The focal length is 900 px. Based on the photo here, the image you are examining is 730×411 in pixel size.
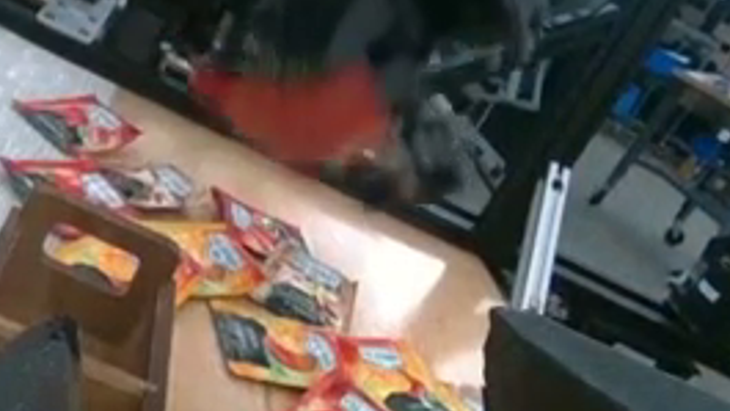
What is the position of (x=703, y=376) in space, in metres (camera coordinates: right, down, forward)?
(0.310, 0.160, 0.917)

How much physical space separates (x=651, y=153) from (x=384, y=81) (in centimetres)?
442.0

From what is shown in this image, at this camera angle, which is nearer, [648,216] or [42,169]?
[42,169]

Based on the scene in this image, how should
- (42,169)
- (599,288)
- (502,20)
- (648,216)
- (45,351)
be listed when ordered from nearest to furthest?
(45,351), (502,20), (42,169), (599,288), (648,216)

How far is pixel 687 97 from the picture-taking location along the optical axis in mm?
4535

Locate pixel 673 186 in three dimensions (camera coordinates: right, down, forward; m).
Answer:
(1.415, -0.096, 4.545)

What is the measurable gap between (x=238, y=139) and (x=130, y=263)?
0.39 metres

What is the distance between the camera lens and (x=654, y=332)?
89.0 centimetres

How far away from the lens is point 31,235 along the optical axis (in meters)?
0.34

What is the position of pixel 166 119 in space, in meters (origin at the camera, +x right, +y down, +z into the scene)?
(-0.161, -0.069, 0.706)

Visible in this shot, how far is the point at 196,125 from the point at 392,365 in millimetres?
301

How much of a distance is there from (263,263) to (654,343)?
0.48m

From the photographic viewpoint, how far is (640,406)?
0.08 meters

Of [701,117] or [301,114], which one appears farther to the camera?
[701,117]

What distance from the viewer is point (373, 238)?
0.72 m

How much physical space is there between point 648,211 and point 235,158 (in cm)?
398.5

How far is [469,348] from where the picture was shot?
0.64 meters

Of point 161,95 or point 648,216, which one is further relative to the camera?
point 648,216

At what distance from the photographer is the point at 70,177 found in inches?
20.19

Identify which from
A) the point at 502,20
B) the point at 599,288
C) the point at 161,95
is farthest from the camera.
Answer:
the point at 599,288

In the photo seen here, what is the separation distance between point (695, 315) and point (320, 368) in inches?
21.43

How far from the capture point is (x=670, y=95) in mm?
4576

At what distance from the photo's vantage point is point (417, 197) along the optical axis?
46.1cm
